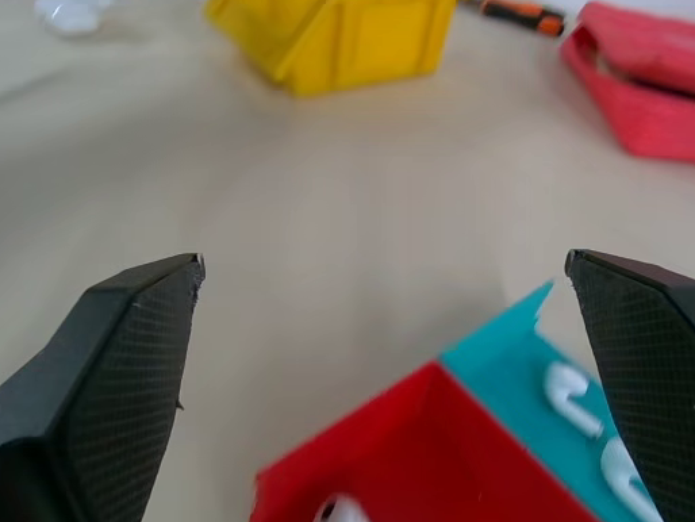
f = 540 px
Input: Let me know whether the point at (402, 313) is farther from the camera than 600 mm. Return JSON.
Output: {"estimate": false}
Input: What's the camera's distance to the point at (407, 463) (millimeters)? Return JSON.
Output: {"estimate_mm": 193}
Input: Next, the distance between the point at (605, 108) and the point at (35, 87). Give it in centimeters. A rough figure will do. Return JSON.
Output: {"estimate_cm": 46}
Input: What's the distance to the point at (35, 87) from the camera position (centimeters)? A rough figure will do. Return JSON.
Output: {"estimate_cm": 37}
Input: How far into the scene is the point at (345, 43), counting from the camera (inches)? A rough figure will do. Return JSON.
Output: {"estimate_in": 15}
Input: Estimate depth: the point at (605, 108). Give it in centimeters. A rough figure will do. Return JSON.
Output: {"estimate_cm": 46}
